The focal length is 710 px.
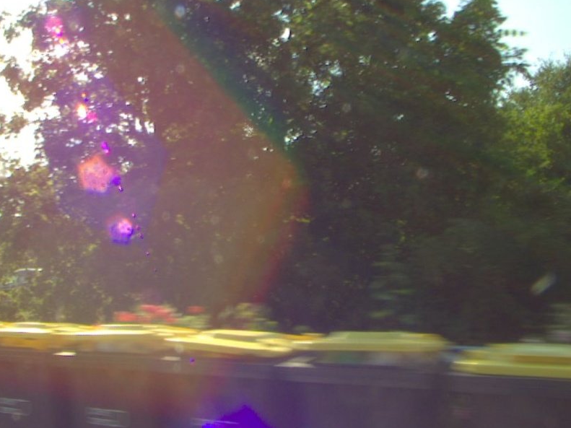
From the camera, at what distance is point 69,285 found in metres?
14.4

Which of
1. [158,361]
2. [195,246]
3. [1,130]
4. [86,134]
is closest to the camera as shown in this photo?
[158,361]

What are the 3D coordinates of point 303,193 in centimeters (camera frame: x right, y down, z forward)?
(32, -39, 1451)

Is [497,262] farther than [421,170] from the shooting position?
No

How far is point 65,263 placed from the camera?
1469cm

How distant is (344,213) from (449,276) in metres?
4.09

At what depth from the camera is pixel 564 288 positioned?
10.4 meters

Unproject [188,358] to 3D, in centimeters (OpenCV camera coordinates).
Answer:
(-42, 60, 302)

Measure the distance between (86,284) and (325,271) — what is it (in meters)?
4.48

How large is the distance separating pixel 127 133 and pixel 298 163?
3.55m

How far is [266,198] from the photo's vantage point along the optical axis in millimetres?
13866

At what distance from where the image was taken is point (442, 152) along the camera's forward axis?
14.8 metres

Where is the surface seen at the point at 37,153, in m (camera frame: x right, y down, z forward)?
(-4.16, -1.01, 11.57)

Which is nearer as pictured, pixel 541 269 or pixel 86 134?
pixel 541 269

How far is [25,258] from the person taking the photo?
1446 cm

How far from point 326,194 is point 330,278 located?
161 cm

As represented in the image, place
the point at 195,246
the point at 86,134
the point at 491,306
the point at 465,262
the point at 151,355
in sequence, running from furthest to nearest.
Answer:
1. the point at 86,134
2. the point at 195,246
3. the point at 465,262
4. the point at 491,306
5. the point at 151,355

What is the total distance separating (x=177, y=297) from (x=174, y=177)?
2104mm

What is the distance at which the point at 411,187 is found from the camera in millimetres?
14220

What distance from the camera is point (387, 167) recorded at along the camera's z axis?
15.3 metres

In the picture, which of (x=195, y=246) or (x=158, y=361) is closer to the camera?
(x=158, y=361)

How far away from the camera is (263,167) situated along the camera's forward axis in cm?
1376

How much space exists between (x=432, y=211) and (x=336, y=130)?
2528 millimetres
